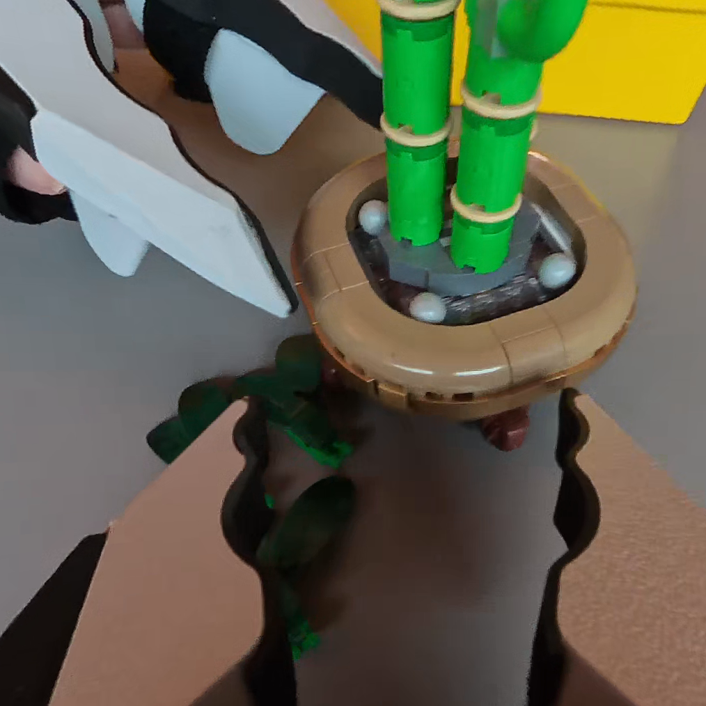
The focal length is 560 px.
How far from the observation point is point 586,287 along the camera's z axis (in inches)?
5.80

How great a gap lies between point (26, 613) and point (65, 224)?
0.731 feet

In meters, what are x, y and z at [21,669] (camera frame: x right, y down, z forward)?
(-0.040, 0.039, 0.068)

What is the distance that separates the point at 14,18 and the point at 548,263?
135mm

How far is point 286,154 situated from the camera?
288mm

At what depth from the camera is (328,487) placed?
17.1 centimetres

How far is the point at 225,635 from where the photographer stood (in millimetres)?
70

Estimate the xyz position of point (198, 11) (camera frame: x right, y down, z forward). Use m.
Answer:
(-0.043, -0.098, 0.192)

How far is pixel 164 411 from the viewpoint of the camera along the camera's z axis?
0.664ft

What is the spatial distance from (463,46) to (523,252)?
161 mm

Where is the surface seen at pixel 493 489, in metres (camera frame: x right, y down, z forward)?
(0.046, 0.045, 0.172)

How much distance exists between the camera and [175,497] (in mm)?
98

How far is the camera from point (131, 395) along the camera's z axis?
8.19 inches

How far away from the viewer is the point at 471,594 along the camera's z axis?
152 millimetres

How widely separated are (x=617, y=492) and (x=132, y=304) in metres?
0.199

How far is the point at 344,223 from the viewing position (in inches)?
6.67
